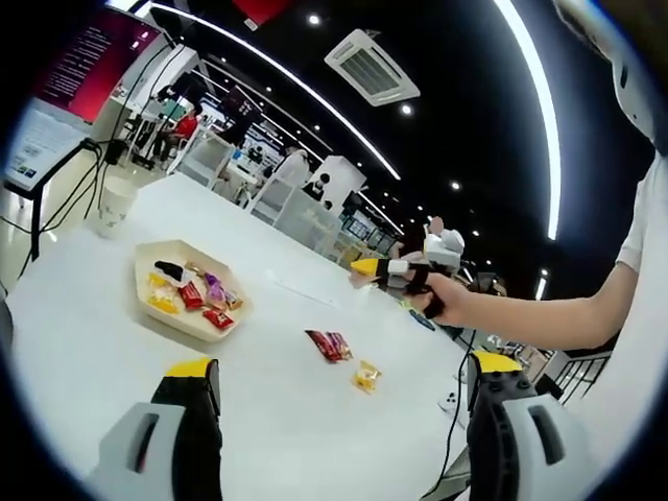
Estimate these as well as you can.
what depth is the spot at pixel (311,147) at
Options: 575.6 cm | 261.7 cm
575.6 cm
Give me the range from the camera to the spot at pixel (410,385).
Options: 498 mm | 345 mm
498 mm
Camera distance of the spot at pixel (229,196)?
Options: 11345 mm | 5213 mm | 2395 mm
2395 mm
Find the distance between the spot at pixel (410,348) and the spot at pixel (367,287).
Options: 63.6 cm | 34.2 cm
63.6 cm
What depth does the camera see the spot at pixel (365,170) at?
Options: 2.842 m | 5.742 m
5.742 m
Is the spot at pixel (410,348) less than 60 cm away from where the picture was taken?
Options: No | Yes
No
